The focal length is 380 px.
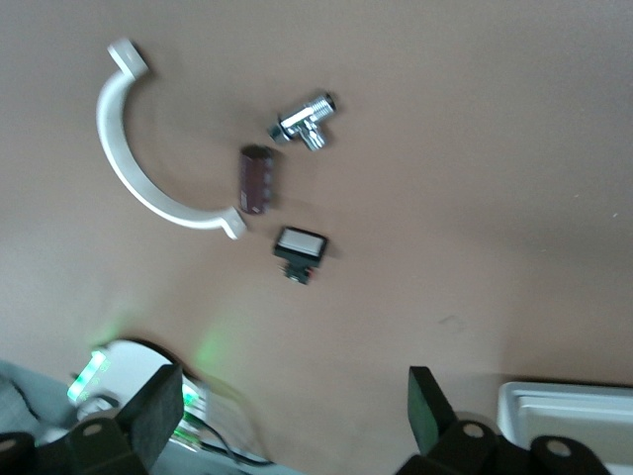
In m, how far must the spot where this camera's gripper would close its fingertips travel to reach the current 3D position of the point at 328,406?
0.451

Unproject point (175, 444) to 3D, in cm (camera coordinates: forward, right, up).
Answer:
(80.2, -30.4, -42.8)

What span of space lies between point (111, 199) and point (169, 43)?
0.675 ft

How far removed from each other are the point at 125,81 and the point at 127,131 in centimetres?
6.3

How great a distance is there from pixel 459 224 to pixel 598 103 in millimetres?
135

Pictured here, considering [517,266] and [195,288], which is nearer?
[517,266]

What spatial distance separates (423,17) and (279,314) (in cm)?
35.2

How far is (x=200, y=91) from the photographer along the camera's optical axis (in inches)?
13.41

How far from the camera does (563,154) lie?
29.5cm

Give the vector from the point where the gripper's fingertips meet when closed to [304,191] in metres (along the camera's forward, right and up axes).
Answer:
(0.209, -0.005, 0.111)

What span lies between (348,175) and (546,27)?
0.179 m

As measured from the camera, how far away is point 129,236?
47.3 cm

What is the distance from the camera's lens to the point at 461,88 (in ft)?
0.942

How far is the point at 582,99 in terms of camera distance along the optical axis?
0.271 meters

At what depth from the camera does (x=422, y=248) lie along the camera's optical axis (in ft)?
1.235

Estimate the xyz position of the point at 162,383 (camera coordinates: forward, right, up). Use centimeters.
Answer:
(13.2, -5.4, -4.9)

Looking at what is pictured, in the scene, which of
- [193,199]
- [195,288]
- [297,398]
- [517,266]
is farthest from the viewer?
[297,398]

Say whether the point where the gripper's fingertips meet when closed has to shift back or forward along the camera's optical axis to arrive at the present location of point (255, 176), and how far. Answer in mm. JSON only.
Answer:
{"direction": "forward", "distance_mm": 185}

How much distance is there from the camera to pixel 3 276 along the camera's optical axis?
0.599 metres

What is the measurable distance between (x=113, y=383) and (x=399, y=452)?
0.446m

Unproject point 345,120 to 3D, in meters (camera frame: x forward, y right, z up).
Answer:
(0.323, 0.022, 0.102)

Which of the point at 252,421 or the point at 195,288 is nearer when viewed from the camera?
the point at 195,288

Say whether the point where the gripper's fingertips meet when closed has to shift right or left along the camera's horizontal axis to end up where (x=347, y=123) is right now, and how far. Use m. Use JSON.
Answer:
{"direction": "right", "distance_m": 0.034}

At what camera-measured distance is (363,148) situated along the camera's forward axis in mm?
333

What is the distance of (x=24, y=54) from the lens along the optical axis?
1.195ft

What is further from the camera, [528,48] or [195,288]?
[195,288]

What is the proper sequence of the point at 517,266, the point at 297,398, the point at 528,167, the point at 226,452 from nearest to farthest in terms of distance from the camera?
the point at 528,167
the point at 517,266
the point at 297,398
the point at 226,452
